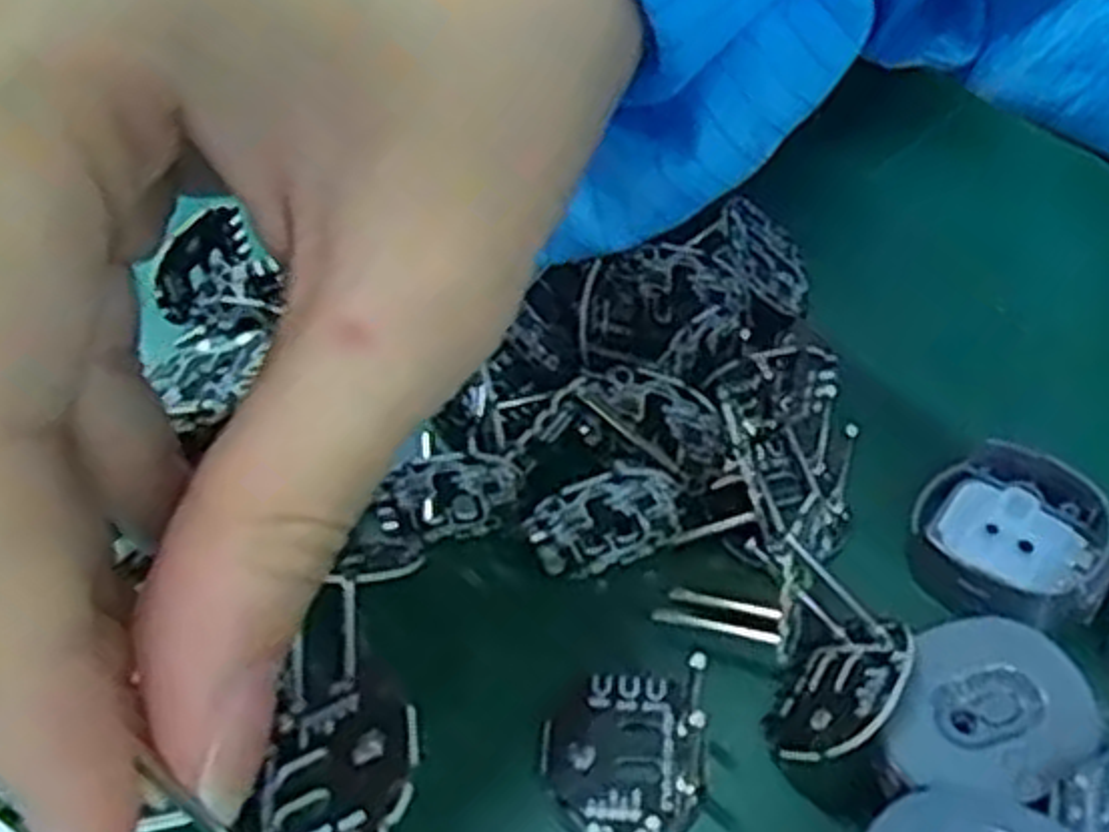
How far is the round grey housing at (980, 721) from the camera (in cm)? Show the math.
Opposite edges: (884, 726), (1107, 726)
True size ≈ 3.0 cm
Size in pixels = 1107 - 884 = 223 px
Focal length ≈ 1190 px
Depth = focal length × true size / size in pixels = 1190 × 3.0 / 223 = 16.0 cm
